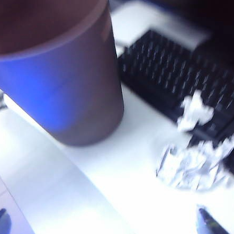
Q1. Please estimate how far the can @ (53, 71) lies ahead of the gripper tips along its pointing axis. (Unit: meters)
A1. Roughly 0.20 meters.

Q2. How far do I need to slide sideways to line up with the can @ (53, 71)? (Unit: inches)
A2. Something like 3 inches to the left.

